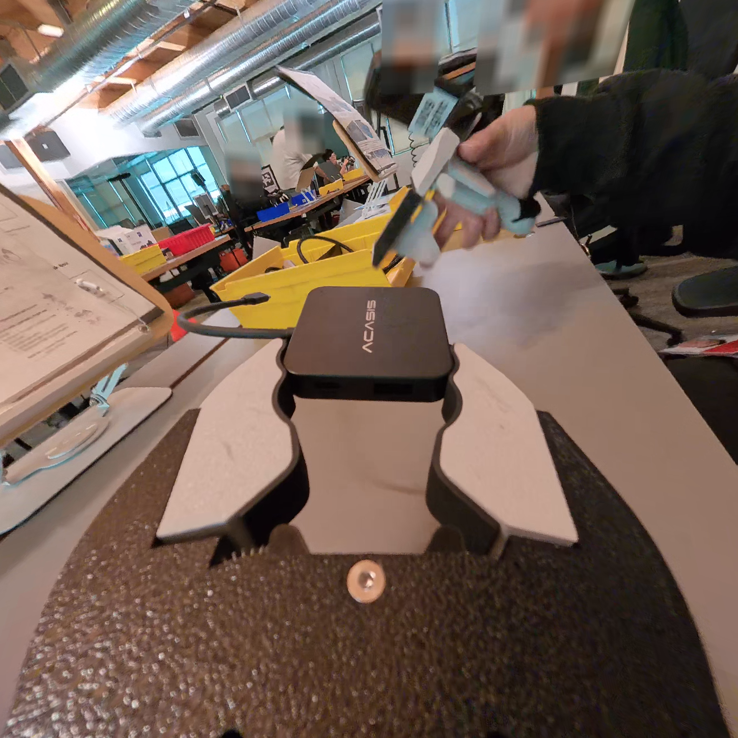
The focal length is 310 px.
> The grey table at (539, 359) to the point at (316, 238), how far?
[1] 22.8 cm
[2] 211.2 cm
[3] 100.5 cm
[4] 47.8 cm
[4] 47.8 cm
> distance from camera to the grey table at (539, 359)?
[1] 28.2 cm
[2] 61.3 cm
[1] 28.2 cm
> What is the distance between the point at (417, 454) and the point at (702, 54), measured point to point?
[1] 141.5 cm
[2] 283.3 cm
[1] 141.5 cm
